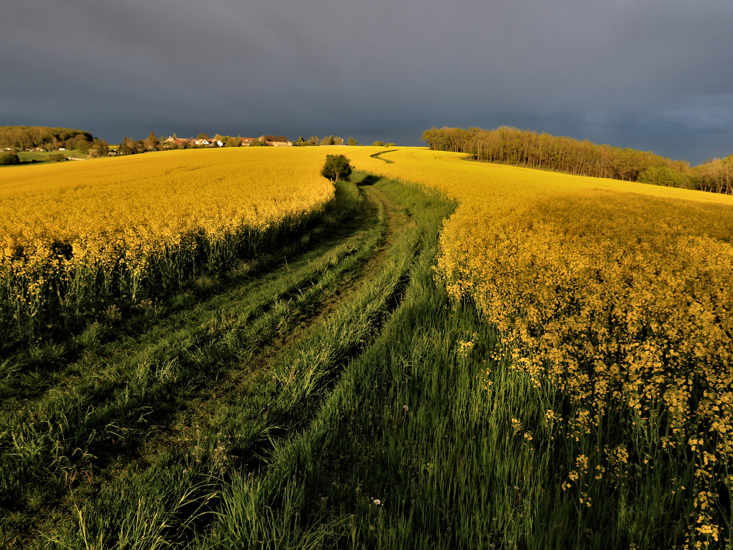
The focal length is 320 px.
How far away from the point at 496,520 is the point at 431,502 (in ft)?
1.34

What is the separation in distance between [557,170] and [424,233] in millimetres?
78376

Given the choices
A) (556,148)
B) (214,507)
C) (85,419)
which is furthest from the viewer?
(556,148)

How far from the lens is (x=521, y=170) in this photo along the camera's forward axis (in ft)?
145

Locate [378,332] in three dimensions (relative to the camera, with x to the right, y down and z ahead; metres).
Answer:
(0.18, 0.97, 5.41)

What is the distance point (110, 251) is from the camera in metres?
6.73

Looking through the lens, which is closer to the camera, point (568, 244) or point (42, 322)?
point (42, 322)

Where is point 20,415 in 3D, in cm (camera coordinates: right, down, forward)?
(-376, 153, 327)

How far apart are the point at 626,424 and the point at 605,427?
0.31 m

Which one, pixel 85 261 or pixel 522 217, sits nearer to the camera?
pixel 85 261

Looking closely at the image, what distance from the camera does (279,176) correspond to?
23.8 metres

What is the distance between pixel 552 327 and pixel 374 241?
8.86 m

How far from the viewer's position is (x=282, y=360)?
15.3 ft

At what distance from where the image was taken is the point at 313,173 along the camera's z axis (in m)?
27.9

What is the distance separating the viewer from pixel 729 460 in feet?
7.98

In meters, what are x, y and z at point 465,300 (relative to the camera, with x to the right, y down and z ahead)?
(1.78, 0.47, 5.95)

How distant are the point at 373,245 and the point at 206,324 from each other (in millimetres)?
6801

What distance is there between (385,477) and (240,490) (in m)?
1.10

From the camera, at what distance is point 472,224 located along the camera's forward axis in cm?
874

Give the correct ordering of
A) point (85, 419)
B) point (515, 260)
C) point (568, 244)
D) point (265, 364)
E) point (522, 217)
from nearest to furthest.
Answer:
point (85, 419) → point (265, 364) → point (515, 260) → point (568, 244) → point (522, 217)

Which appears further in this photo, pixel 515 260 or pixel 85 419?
pixel 515 260

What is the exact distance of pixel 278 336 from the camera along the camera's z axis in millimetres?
5384

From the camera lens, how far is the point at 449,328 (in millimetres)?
4844
